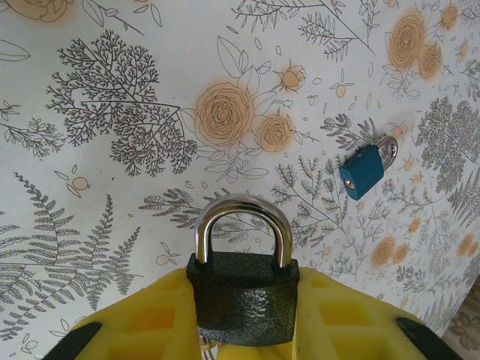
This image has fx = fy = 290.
Looking through the camera, the small blue padlock at [364, 169] is about 10 inches away.
Of the floral table cover at [147, 109] and the silver shackle at [234, 202], the more distant from the viewpoint is the floral table cover.
The dark padlock at [244, 290] appears at a camera distance of 3 inches.
